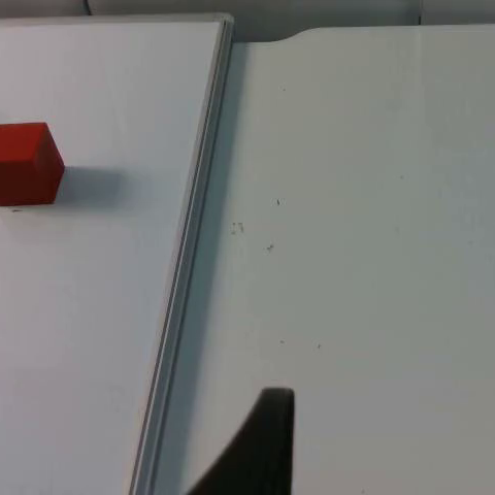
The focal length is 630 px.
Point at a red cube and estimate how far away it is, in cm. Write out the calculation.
Position in the image: (27, 167)
Edges: (26, 124), (26, 204)
Size in pixels = 204 - 124 = 80 px
True size ≈ 6.7 cm
Distance from the camera = focal length · true size / size in pixels = 630 · 6.7 / 80 = 52.8 cm
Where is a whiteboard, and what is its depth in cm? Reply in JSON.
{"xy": [85, 267], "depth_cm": 49.9}
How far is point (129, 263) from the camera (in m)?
0.499
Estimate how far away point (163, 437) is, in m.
0.410
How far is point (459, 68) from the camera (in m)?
0.659
